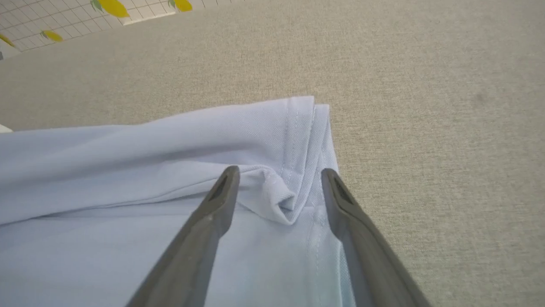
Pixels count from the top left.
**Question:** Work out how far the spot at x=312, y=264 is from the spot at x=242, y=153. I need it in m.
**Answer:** About 0.084 m, straight-line.

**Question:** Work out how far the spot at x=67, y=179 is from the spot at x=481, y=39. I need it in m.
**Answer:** About 0.396 m, straight-line.

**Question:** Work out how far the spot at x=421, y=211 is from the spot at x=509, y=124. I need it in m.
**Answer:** About 0.106 m, straight-line.

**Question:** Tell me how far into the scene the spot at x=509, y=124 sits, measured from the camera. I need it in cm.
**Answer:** Its depth is about 15.6 cm.

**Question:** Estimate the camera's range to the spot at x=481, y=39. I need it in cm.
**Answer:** It's 20.2 cm away.

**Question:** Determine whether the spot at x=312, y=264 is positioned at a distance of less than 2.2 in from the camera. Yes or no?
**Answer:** no

